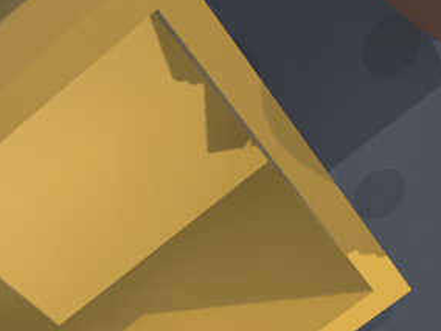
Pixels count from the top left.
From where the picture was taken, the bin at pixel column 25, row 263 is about 189 millimetres away.
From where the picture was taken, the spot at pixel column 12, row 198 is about 180 millimetres away.
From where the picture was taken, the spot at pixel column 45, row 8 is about 122 millimetres away.
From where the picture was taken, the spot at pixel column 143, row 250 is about 198 millimetres away.
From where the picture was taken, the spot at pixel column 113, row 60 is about 173 millimetres away.
